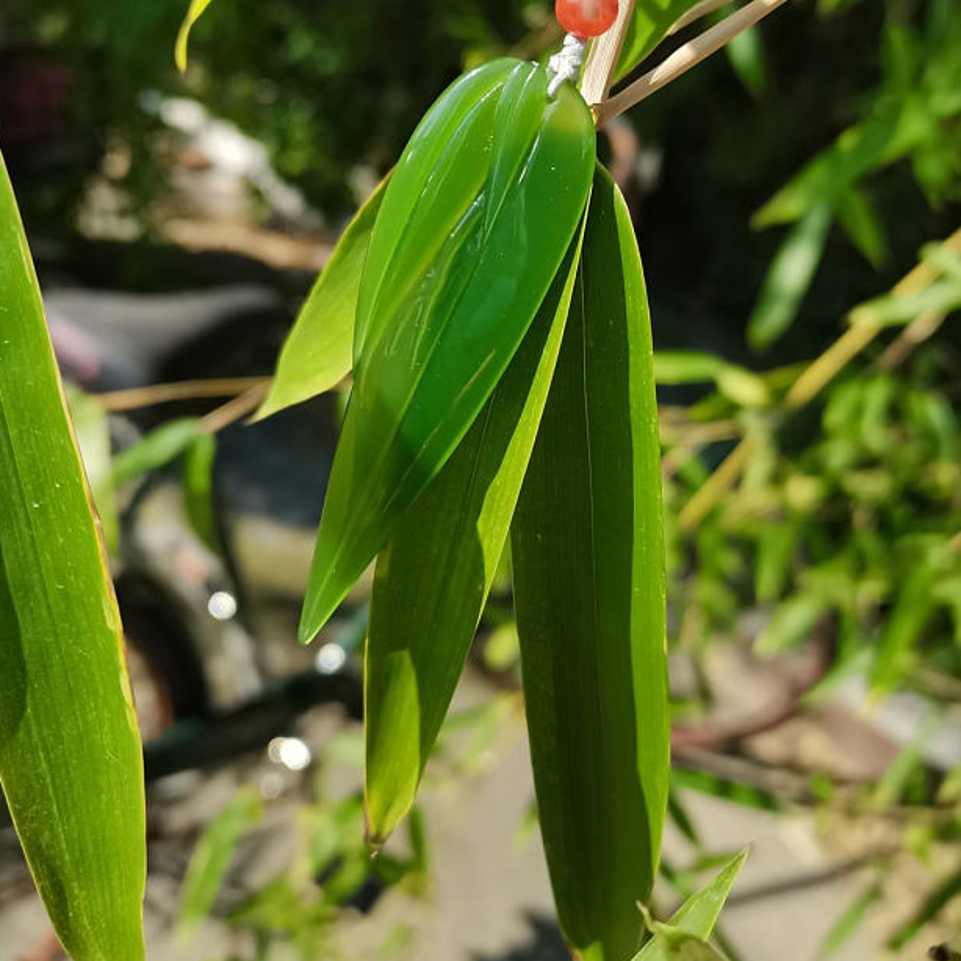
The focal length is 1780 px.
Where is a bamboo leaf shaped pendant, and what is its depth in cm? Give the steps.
Position in the image: (448, 296)
Edges: (307, 639), (537, 66)
Size in the image = sqrt((537 - 307)^2 + (639 - 66)^2) = 617 px
True size: about 6.3 cm
Distance = focal length * true size / size in the image = 1780 * 6.3 / 617 = 18.2 cm
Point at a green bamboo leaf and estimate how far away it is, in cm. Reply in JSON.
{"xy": [600, 601], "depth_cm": 19.8}
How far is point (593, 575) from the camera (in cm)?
19.8
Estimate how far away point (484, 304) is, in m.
0.180
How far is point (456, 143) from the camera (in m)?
0.186
